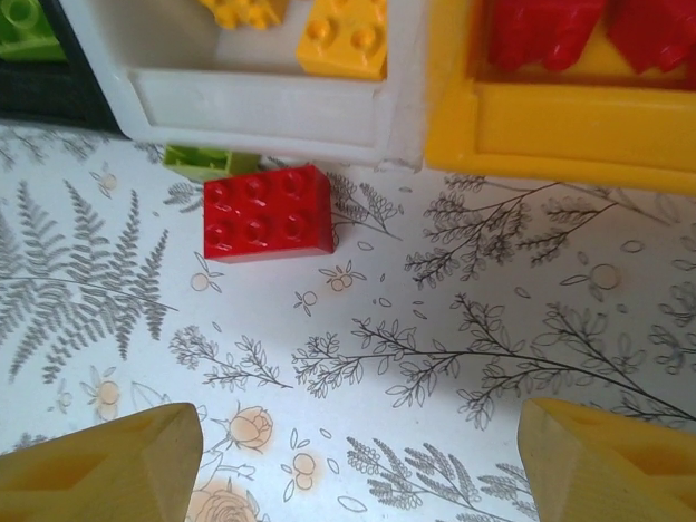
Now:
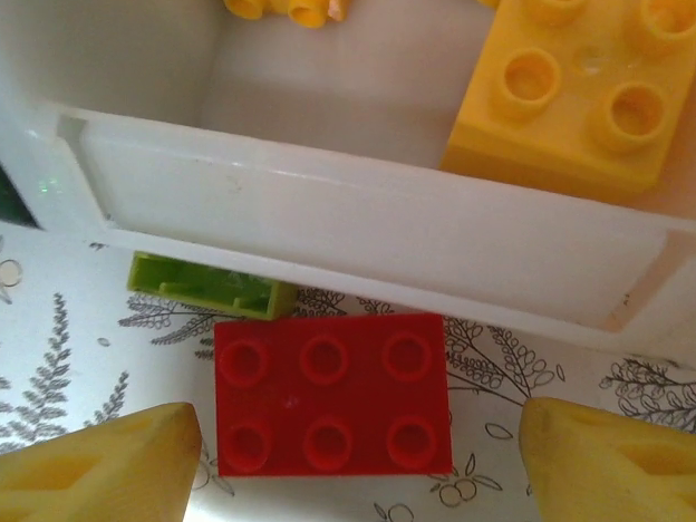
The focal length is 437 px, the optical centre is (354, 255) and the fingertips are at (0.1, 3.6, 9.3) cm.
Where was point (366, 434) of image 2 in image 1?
[272, 227]
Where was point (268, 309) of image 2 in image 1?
[226, 167]
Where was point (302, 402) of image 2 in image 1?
[241, 212]
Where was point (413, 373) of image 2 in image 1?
[294, 192]
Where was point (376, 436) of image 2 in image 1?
[277, 228]
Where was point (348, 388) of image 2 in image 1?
[264, 204]
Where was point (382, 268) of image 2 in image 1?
[269, 130]
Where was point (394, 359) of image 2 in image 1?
[287, 188]
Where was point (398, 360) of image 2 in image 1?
[289, 188]
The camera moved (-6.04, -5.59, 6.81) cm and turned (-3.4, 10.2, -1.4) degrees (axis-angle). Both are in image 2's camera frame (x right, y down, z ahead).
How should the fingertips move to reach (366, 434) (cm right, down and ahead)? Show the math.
In image 1: (272, 227)
Lens distortion: small
Without the rotation = (272, 227) rotated by (3.4, -10.2, 1.4) degrees = (188, 196)
Shift in y = 196 - 434 = -238 px
Pixels from centre = 196 - 255 = -59 px
Depth = (focal length · move down - pixels from centre · move ahead) / shift = (437 · (-5.59) - (-59) · 6.81) / (-238) = (-2442.83 - (-401.79)) / (-238) = -2041.04 / (-238) = 8.6 cm
Right of the camera = (x - centre x) · depth / focal length = (366 - 354) · 8.6 / 437 = 0.2 cm
Down from the camera = (y - centre y) · depth / focal length = (434 - 255) · 8.6 / 437 = 3.5 cm
Offset = (right, down, depth) - fingertips = (0.2, 3.5, 8.6) - (0.1, 3.6, 9.3) = (0.1, -0.1, -0.7) cm
Between the fingers? yes
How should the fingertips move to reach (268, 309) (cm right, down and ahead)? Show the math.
In image 1: (226, 167)
Lens distortion: small
Without the rotation = (226, 167) rotated by (3.4, -10.2, 1.4) degrees = (136, 128)
Shift in y = 128 - 309 = -181 px
Pixels from centre = 128 - 255 = -127 px
Depth = (focal length · move down - pixels from centre · move ahead) / shift = (437 · (-5.59) - (-127) · 6.81) / (-181) = (-2442.83 - (-864.87)) / (-181) = -1577.96 / (-181) = 8.7 cm
Right of the camera = (x - centre x) · depth / focal length = (268 - 354) · 8.7 / 437 = -1.7 cm
Down from the camera = (y - centre y) · depth / focal length = (309 - 255) · 8.7 / 437 = 1.1 cm
Offset = (right, down, depth) - fingertips = (-1.7, 1.1, 8.7) - (0.1, 3.6, 9.3) = (-1.8, -2.5, -0.6) cm
Between the fingers? no
